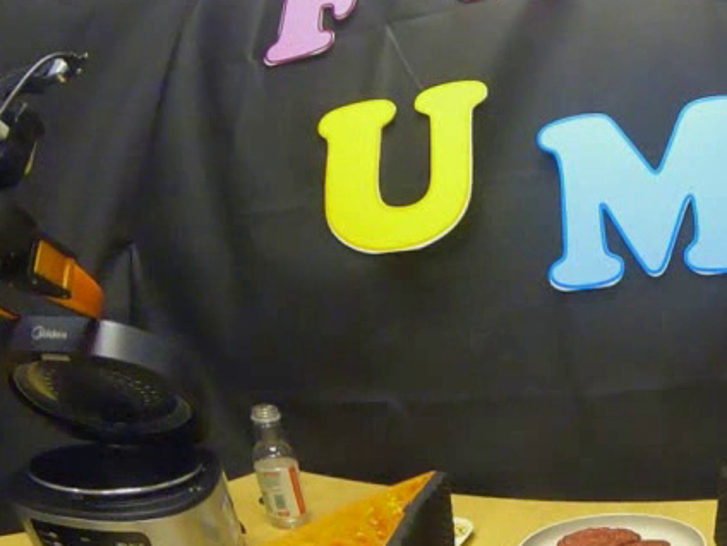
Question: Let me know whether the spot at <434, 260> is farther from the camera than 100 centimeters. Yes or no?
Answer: no

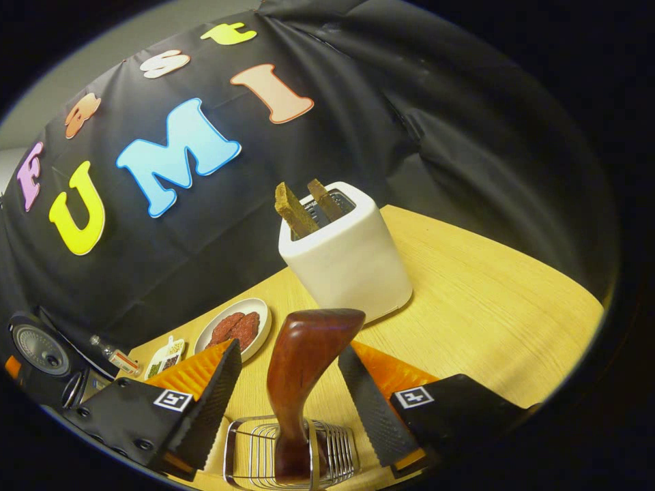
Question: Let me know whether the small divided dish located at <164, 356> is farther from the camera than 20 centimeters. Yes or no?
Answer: yes

